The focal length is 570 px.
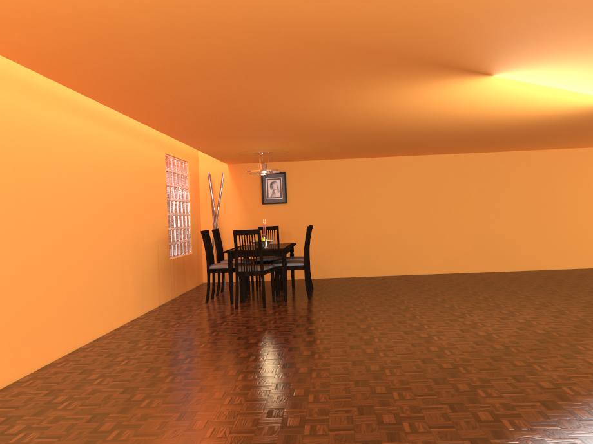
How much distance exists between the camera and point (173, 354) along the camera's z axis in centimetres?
396

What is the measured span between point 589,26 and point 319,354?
2435mm

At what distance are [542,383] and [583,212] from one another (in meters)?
5.92

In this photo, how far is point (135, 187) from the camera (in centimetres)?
566

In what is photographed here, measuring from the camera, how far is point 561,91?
3984 millimetres

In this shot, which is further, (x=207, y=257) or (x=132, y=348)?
(x=207, y=257)

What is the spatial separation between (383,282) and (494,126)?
2.68 metres

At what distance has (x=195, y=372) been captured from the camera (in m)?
3.46

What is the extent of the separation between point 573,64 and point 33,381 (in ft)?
11.9

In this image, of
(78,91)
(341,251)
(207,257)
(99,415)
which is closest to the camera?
(99,415)

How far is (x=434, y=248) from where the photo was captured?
8162mm

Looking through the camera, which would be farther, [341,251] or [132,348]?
[341,251]

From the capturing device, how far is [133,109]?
4.03 metres

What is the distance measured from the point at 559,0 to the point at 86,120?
359 centimetres

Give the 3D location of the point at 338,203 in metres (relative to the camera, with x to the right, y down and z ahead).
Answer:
(0.60, -0.27, 8.24)

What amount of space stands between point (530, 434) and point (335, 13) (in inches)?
73.0

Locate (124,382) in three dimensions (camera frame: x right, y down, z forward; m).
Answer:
(-0.98, 0.92, 3.31)

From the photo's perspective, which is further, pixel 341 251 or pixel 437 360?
pixel 341 251

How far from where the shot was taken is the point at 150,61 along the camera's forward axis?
2.85m

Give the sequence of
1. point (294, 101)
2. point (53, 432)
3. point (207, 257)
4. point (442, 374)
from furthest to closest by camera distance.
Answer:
point (207, 257) → point (294, 101) → point (442, 374) → point (53, 432)

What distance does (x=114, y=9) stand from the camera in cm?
214

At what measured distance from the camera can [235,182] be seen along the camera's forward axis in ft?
27.3

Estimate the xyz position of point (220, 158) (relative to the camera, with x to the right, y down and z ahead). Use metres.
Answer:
(-1.00, -0.83, 7.51)
